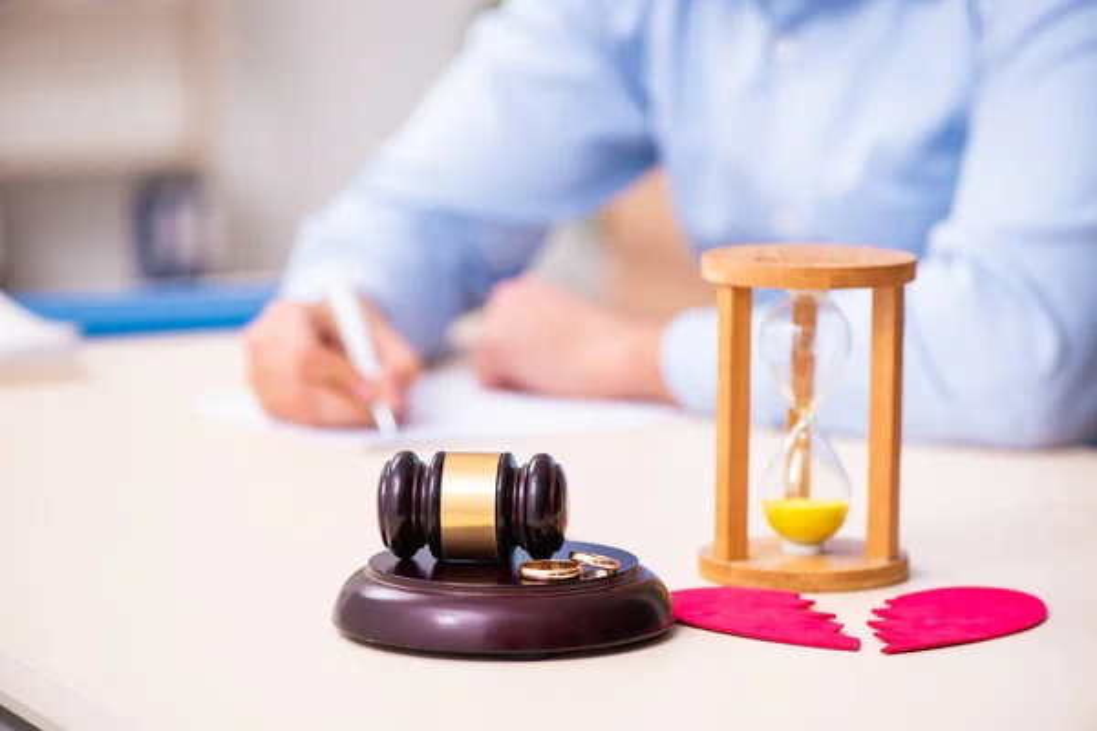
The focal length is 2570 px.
Quick one: depth of the wooden sound block @ column 501, row 607? In centimeters, please. Round it. Answer: 88 cm
Is the blue folder farther from the camera than the white pen, or is it the other way around? Answer: The blue folder
Is it the point at column 269, row 578 or the point at column 724, row 137 that's farther from the camera? Answer: The point at column 724, row 137
Distance from the blue folder @ column 154, row 307 to the wooden sound block @ column 501, row 607? In centimeters, please. Round it. Answer: 92 cm
Tell me the distance from the camera to the point at column 869, row 37. In centimeters, please. Round it. Answer: 142 cm
How far does the hourglass lie from the point of view of this shot? In centimeters, please. Round it. Answer: 100 cm
Looking at this photo, what's the depth of the point at column 399, row 556? In centimeters, please. Round it. Answer: 92 cm
Can you estimate how far the white pen @ column 359, row 346 is from the hourglass @ column 805, row 450? In centimeters, please. Round it. Answer: 44 cm
